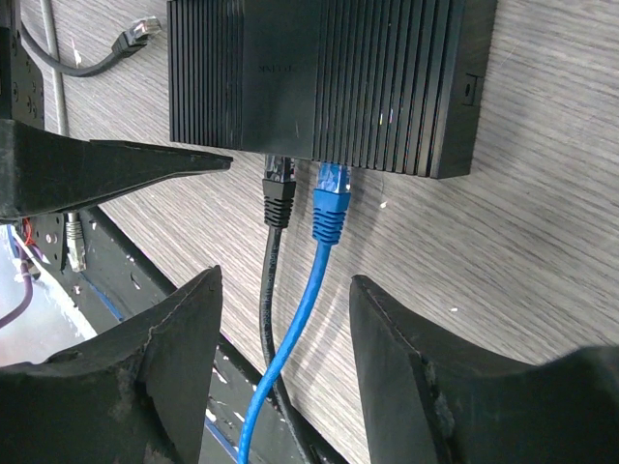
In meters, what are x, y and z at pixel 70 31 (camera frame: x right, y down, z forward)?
(-0.179, -0.150, 0.302)

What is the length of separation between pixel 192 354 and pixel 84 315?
32.0 cm

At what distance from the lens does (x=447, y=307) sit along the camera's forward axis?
0.17 m

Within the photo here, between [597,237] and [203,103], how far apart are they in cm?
16.0

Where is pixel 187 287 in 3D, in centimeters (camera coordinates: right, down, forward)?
(-3.7, 1.7, 12.3)

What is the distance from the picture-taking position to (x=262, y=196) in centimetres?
21.5

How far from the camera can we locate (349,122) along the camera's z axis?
0.485 feet

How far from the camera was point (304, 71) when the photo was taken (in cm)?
15.4

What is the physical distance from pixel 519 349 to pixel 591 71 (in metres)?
0.09

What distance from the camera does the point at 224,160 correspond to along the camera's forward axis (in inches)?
7.49

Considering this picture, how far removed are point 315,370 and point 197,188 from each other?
0.405 ft

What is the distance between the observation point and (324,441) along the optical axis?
0.22 meters

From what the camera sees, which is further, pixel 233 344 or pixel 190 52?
pixel 233 344

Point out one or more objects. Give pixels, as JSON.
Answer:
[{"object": "blue cable", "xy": [331, 203]}, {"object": "black cable", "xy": [278, 198]}]

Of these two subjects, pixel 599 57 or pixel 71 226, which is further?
pixel 71 226

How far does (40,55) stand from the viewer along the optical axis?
315 millimetres

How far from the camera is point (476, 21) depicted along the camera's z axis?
12.5 centimetres

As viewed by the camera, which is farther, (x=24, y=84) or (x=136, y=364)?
(x=24, y=84)
